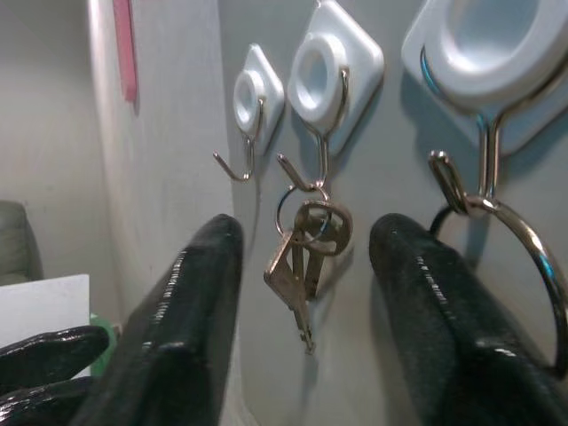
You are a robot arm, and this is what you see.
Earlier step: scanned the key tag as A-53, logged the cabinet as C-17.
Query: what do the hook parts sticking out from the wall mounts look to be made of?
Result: They look like bent metal wire.
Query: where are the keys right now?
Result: hanging on the middle hook
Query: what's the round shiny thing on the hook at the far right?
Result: It's a large metal ring.
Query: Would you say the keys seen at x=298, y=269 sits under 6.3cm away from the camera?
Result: no
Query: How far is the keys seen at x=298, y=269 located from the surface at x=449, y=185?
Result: My estimate is 6.6cm.
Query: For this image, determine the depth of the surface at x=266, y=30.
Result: I'd estimate 16.8cm.
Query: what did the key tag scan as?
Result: The key tag scanned as A-53.
